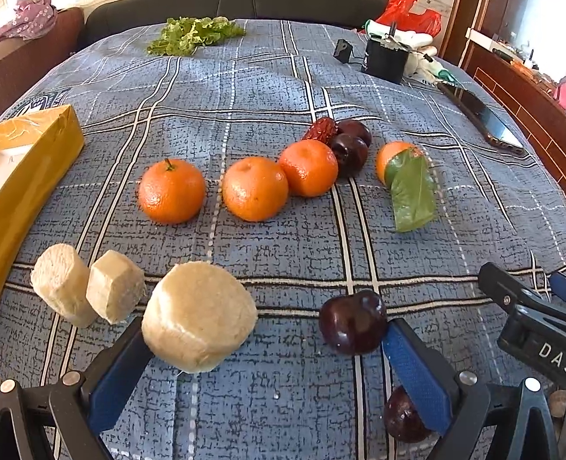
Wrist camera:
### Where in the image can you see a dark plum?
(x=352, y=322)

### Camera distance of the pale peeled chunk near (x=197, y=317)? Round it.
3 inches.

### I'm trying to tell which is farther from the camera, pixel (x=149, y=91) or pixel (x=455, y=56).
Pixel (x=455, y=56).

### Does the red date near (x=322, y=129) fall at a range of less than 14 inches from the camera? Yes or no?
Yes.

